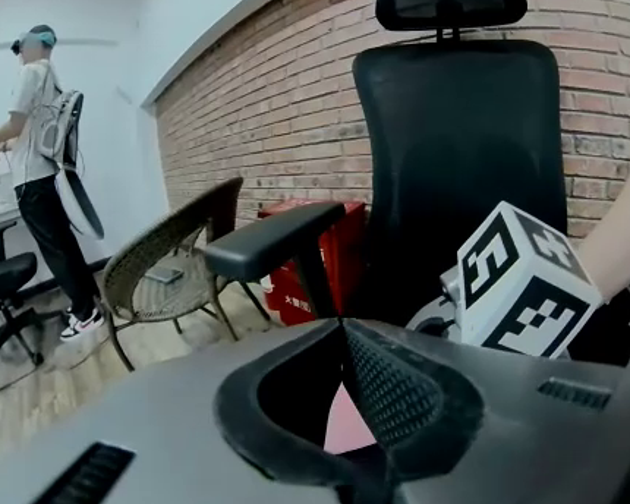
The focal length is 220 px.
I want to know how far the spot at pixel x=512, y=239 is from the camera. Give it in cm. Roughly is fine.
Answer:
~10 centimetres
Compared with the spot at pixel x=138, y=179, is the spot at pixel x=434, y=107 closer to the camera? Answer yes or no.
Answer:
Yes
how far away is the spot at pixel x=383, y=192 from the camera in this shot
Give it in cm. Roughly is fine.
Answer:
~47 centimetres
